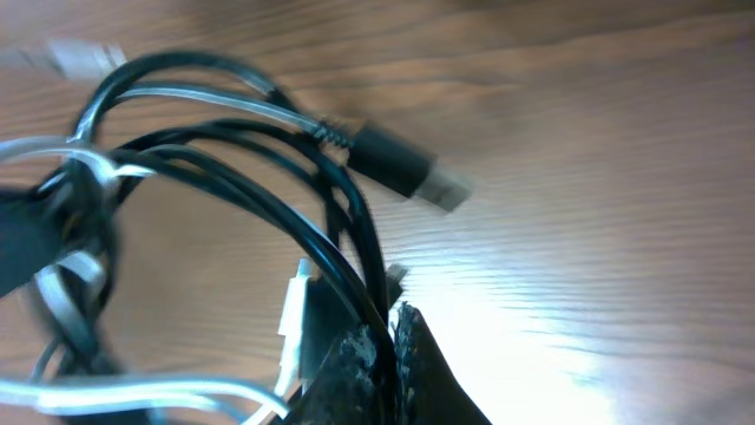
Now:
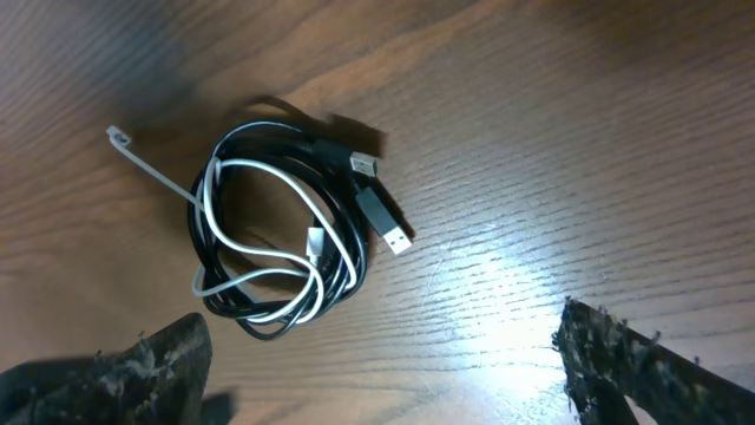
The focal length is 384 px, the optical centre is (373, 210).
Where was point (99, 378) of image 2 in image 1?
on the gripper
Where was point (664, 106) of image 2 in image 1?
out of view
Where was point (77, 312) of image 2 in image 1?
[162, 226]
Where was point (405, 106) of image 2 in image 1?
[675, 82]
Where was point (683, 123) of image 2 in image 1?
out of view
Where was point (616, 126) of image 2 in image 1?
out of view
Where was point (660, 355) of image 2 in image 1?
on the gripper
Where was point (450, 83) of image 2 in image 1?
[734, 69]
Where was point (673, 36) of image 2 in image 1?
out of view
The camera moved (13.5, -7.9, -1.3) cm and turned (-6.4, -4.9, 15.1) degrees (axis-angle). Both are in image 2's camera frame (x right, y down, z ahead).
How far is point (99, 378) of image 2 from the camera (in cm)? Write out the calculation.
In image 1: it moves with the camera, so can't triangulate
Depth by eye: about 6.7 cm
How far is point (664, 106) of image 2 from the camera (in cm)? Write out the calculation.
In image 1: out of view, so can't triangulate
Depth by eye: about 15.3 cm
